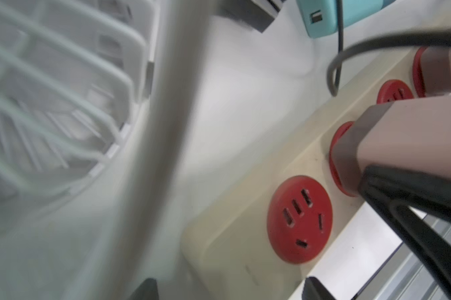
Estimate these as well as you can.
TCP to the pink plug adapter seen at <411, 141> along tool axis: 1.2 cm
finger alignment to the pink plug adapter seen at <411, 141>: 6.5 cm right, 5.7 cm up
